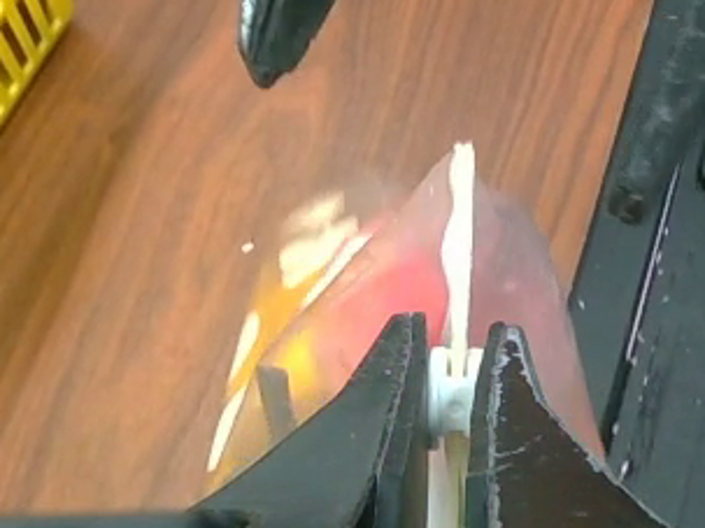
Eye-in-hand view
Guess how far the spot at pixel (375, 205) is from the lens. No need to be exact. 48 centimeters.
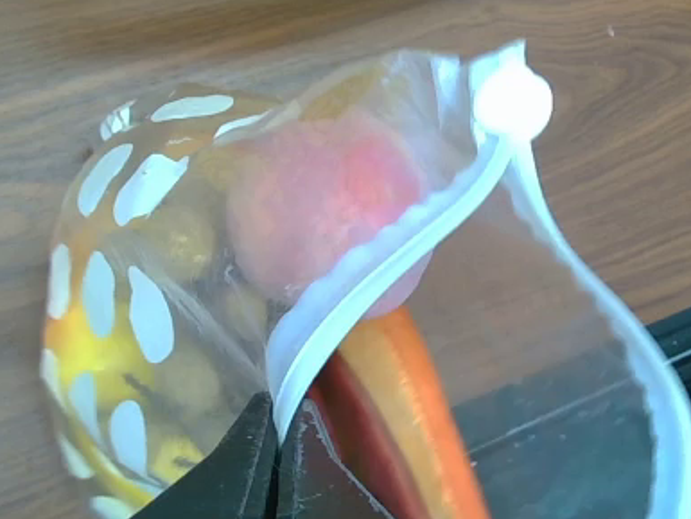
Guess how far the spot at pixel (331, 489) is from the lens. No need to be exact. 10 centimeters.
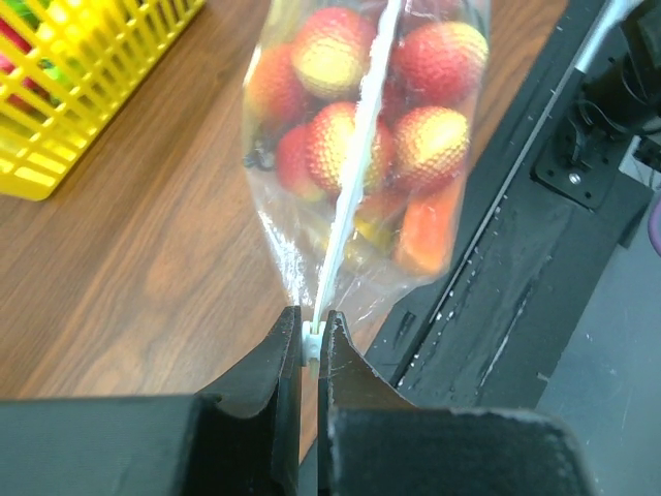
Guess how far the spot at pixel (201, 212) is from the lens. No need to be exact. 36 centimeters.
